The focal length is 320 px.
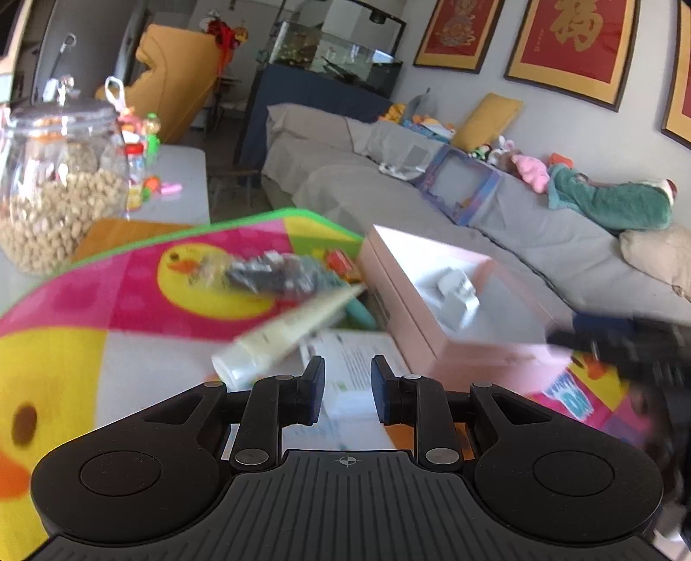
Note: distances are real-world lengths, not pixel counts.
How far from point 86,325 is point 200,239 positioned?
180 millimetres

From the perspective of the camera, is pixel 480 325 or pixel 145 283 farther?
pixel 480 325

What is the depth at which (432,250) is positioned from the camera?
0.394 m

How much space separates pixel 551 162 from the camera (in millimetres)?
1086

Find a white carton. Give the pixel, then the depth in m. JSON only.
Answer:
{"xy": [350, 367], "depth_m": 0.222}

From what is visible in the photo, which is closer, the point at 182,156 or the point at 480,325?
the point at 480,325

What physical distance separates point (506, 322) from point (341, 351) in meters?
0.261

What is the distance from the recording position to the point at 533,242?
101.1 centimetres

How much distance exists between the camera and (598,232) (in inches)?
31.41

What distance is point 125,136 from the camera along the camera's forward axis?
575mm

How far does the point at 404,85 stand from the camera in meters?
2.034

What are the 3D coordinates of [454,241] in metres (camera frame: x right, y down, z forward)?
(0.332, -0.132, 0.942)

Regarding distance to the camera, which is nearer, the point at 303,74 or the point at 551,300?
the point at 551,300

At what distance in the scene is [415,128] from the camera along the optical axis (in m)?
1.681

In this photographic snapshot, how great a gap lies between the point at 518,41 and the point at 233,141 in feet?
8.843

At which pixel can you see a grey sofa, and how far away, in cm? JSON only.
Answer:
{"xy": [518, 225], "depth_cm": 107.0}

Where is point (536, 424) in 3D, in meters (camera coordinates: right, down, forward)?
(0.048, 0.035, 0.066)

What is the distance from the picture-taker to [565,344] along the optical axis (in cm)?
16.7

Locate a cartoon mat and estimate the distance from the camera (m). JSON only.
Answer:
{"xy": [130, 294], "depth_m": 0.225}

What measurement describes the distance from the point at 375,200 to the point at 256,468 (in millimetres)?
1069
